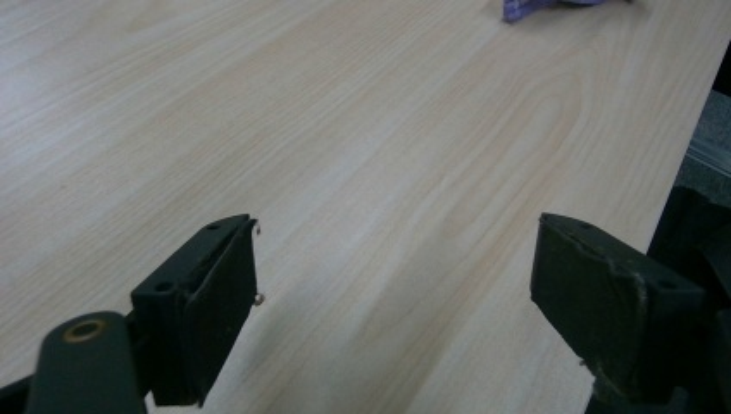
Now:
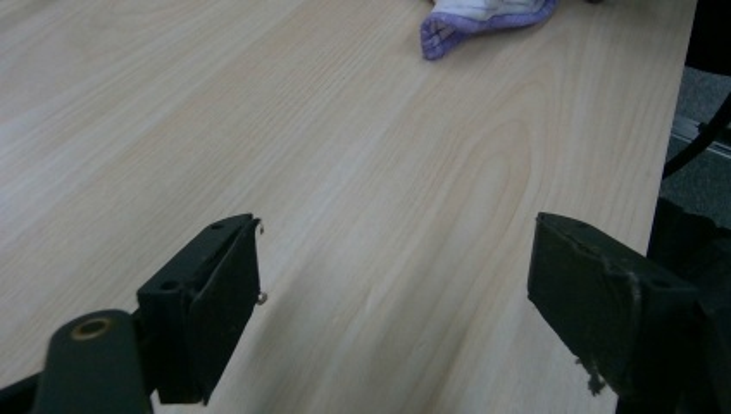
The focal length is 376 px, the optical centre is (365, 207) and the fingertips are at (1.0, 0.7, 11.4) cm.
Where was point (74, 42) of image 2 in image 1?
out of view
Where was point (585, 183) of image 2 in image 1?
[624, 130]
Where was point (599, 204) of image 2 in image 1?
[632, 150]
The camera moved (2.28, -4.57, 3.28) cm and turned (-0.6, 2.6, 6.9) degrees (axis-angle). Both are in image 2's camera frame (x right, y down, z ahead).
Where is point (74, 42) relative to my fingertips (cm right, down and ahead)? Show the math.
In image 1: out of view, so can't triangulate
Estimated depth ≈ 17.2 cm
Right of the camera ≈ -13.5 cm
Down from the camera ≈ -7.7 cm
From the fingertips = (right, down, depth) - fingertips = (-13.5, -7.7, 17.2) - (1.0, 0.7, 11.4) = (-14.5, -8.4, 5.8) cm
Is that point where the fingertips would close? no
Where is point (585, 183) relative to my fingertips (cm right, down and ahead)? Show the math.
In image 1: (624, 130)
Lens distortion: small
Without the rotation = (624, 130) rotated by (0.6, -2.6, -6.9) degrees = (589, 99)
Disparity in y = 99 - 183 = -84 px
Pixels from centre = 99 - 207 = -108 px
Depth = (focal length * move down - pixels from centre * move ahead) / disparity = (376 * (-4.57) - (-108) * 3.28) / (-84) = (-1718.32 - (-354.24)) / (-84) = -1364.08 / (-84) = 16.2 cm
Right of the camera = (x - centre x) * depth / focal length = (585 - 365) * 16.2 / 376 = 9.5 cm
Down from the camera = (y - centre y) * depth / focal length = (183 - 207) * 16.2 / 376 = -1.0 cm
From the fingertips = (right, down, depth) - fingertips = (9.5, -1.0, 16.2) - (1.0, 0.7, 11.4) = (8.5, -1.7, 4.8) cm
Is that point where the fingertips would close? no
